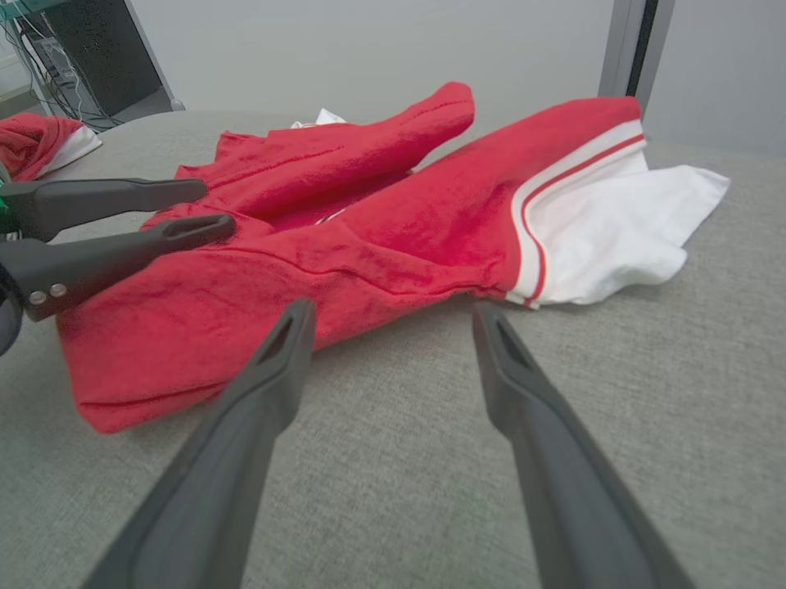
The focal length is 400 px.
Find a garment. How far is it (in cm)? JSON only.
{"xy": [536, 222], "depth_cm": 19.9}
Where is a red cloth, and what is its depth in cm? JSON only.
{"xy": [24, 137], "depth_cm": 35.6}
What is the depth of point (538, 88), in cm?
57.0
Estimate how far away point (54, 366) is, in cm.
19.4
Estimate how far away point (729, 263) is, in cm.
18.1
